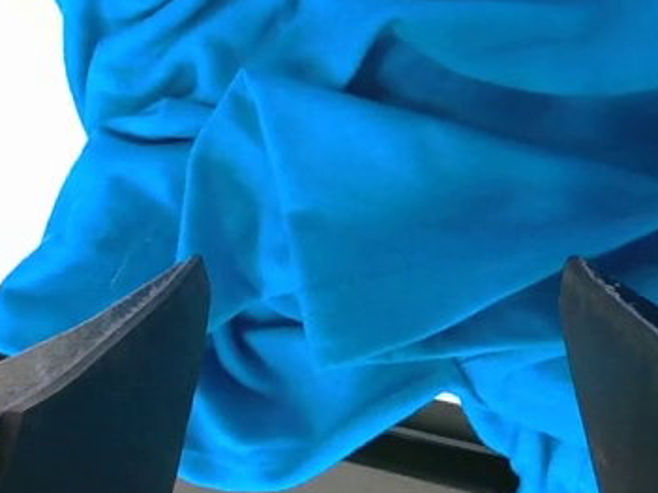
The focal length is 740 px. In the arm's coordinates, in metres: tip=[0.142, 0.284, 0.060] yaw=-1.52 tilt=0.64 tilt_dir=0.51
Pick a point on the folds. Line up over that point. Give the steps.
Folds: at (377, 289)
Going straight down, the gripper lands at: (411, 243)
Error right in the picture ≈ -0.007 m
Error up in the picture ≈ -0.011 m
Picture right, in the arm's axes = (cos(yaw), sin(yaw)) = (cos(-1.52), sin(-1.52)) = (0.051, -0.999)
Picture up, in the arm's axes = (-sin(yaw), cos(yaw)) = (0.999, 0.051)
Move = error right × picture right + error up × picture up = -0.007 × (0.051, -0.999) + (-0.011) × (0.999, 0.051) = (-0.011, 0.006) m
Goal = tip + move = (0.142, 0.284) + (-0.011, 0.006) = (0.131, 0.290) m
Length of the move = √((-0.011)² + 0.006²) = 0.013 m
Lined up already (within 0.02 m)? 0.013 < 0.02, so yes
